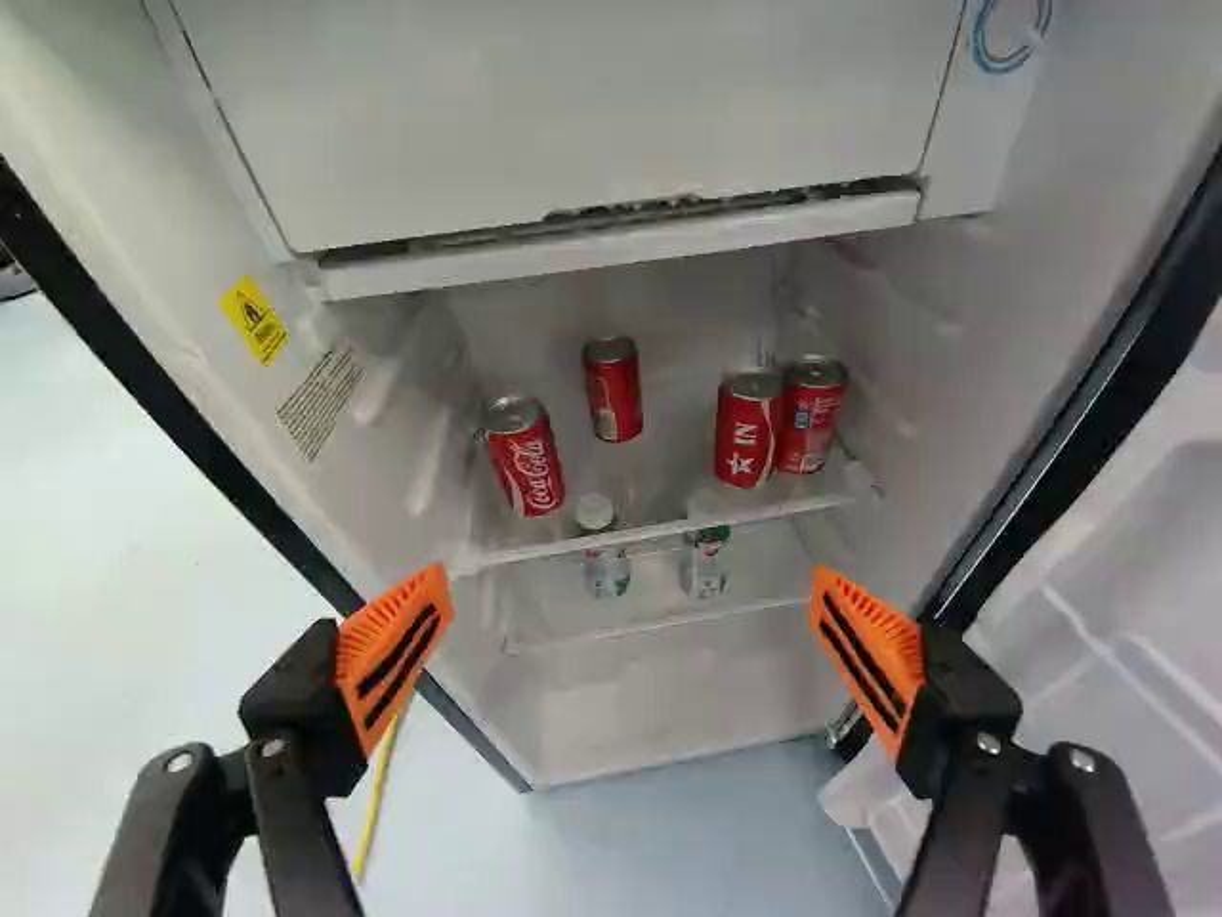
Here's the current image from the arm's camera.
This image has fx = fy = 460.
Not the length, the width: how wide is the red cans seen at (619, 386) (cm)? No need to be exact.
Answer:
5 centimetres.
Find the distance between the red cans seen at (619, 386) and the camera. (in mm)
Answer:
457 millimetres.
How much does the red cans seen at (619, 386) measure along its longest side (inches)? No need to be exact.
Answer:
4 inches.
